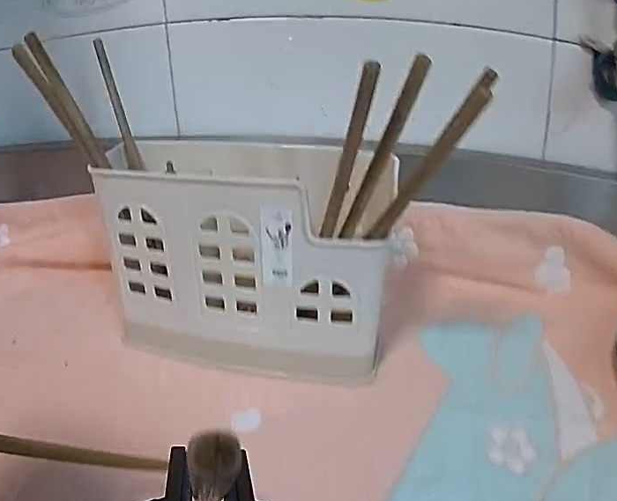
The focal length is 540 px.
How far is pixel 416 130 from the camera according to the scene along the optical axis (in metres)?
0.46

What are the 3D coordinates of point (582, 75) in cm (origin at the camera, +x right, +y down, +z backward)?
(23.9, -15.5, -40.8)

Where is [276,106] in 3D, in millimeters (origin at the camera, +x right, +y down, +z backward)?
(-25, -127, -464)

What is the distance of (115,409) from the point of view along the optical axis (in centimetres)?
33.0

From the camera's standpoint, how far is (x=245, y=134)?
1.571ft

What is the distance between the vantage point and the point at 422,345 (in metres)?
0.40

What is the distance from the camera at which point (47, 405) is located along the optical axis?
327 millimetres

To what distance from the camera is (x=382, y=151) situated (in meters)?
0.26

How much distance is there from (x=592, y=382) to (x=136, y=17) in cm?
47.9

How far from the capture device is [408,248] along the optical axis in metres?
0.47

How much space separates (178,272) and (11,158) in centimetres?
28.1

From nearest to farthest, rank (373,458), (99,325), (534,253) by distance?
(373,458)
(99,325)
(534,253)

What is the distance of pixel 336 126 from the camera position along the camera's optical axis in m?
0.47

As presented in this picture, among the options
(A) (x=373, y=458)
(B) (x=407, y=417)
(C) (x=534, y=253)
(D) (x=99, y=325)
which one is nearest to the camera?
(A) (x=373, y=458)

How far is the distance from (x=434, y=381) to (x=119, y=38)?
15.37 inches

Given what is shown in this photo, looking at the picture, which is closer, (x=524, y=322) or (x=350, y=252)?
(x=350, y=252)

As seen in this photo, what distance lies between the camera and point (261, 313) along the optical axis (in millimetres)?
348

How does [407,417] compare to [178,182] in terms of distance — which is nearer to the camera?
[178,182]

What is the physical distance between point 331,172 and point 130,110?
23.2cm

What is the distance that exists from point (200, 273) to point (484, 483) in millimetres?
220

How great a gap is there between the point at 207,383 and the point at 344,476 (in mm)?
119

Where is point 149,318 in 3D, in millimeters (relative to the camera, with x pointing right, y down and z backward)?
(-114, 48, -376)
